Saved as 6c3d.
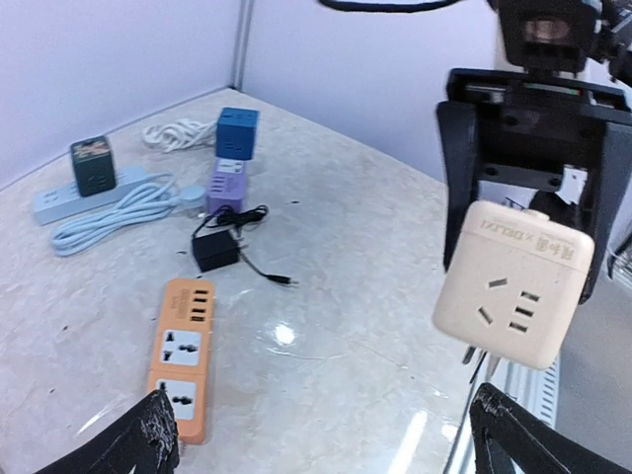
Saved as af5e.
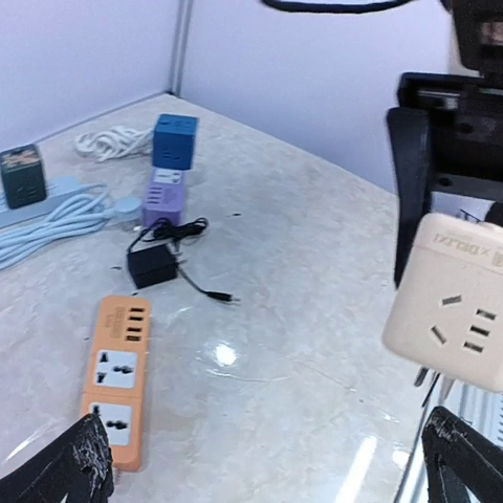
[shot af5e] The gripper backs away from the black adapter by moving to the right.
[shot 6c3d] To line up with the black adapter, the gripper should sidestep left.
